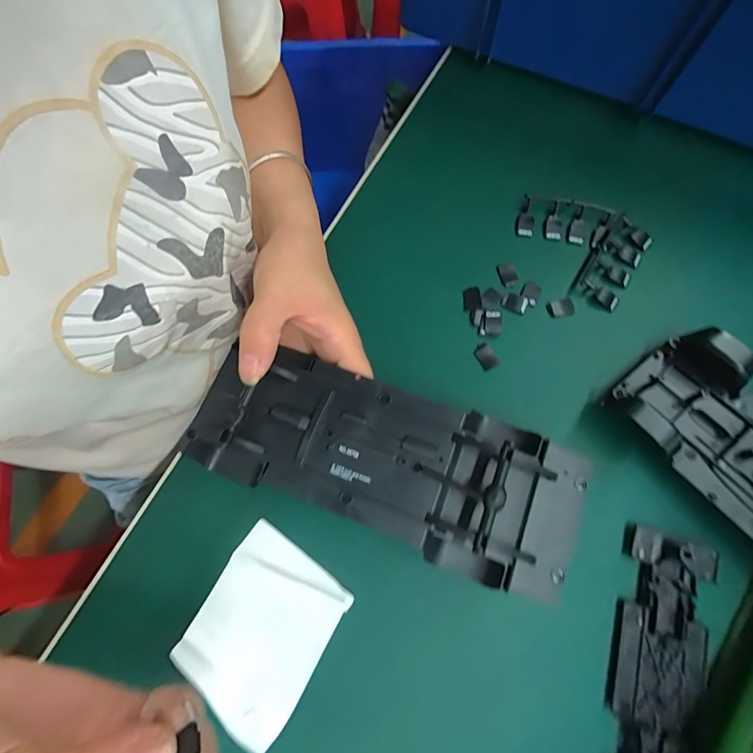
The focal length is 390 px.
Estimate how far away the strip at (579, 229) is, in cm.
26.8
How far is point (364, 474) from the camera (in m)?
0.18
